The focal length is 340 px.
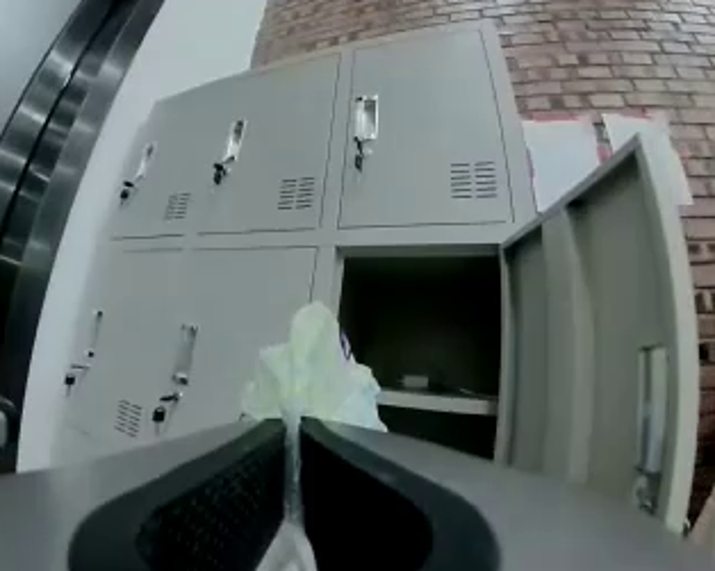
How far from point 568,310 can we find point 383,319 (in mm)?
447

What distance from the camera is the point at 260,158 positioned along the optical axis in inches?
24.55

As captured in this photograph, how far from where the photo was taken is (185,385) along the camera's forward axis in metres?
0.539

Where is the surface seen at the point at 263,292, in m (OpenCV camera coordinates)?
(-0.154, 0.012, 0.547)

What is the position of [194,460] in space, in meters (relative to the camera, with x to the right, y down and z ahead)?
(-0.039, 0.044, 0.074)

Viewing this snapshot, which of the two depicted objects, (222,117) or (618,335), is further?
(222,117)

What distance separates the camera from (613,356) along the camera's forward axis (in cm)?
26.1

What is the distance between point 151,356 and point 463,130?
2.251 feet

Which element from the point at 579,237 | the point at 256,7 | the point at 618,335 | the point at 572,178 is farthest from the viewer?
the point at 256,7

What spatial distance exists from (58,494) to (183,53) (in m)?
1.330

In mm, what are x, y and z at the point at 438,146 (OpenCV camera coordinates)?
(135, -222, 529)

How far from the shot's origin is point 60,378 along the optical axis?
23.97 inches

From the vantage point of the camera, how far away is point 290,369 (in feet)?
0.389

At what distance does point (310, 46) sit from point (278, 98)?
2.822ft

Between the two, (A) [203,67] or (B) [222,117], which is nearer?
(B) [222,117]

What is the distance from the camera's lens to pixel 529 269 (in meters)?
0.411

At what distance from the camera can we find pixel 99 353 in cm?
61.3

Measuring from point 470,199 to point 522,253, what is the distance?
0.117m

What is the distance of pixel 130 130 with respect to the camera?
0.764 meters

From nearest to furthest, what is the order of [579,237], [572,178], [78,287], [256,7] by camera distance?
[579,237]
[78,287]
[572,178]
[256,7]

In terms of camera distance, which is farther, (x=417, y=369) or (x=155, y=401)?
(x=417, y=369)

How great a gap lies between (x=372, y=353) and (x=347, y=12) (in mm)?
1448

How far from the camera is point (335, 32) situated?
4.059 feet
